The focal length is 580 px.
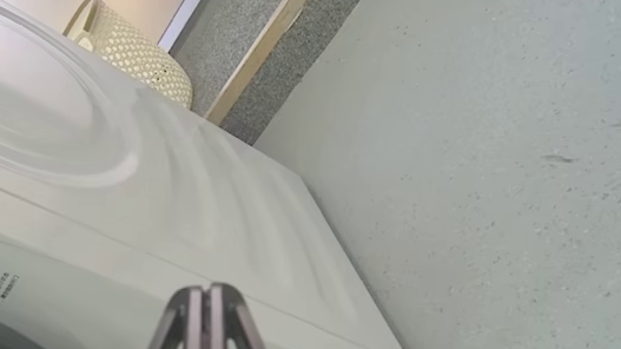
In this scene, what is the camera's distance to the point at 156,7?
1.286 m

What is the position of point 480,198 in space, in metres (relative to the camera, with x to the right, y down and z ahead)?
(0.189, 0.029, 0.705)

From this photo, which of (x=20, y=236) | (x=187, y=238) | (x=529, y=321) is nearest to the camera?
(x=20, y=236)

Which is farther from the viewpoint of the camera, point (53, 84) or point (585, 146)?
point (585, 146)

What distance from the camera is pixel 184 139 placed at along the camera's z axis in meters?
0.696

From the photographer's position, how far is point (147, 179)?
538 millimetres

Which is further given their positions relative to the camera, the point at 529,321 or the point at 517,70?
the point at 517,70

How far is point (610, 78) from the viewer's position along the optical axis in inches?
26.18

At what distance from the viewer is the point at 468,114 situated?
30.93 inches

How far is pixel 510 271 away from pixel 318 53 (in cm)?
61.6

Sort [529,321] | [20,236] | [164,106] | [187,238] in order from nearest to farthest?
1. [20,236]
2. [187,238]
3. [529,321]
4. [164,106]

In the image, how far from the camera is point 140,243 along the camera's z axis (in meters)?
0.440

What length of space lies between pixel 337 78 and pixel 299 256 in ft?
1.524

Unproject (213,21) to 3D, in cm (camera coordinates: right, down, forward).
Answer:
(-20.7, -31.9, 122.6)

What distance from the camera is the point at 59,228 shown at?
14.94 inches

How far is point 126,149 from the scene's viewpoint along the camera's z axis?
558 mm

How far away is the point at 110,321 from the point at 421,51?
66.2cm

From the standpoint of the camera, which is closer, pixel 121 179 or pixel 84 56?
pixel 121 179

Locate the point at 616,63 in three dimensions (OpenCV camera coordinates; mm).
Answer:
(312, -113, 669)

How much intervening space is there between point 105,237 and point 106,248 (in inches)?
0.51

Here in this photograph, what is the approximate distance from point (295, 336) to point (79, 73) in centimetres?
37.1

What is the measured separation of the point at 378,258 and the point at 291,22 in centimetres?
50.2

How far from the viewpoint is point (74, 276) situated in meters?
0.368
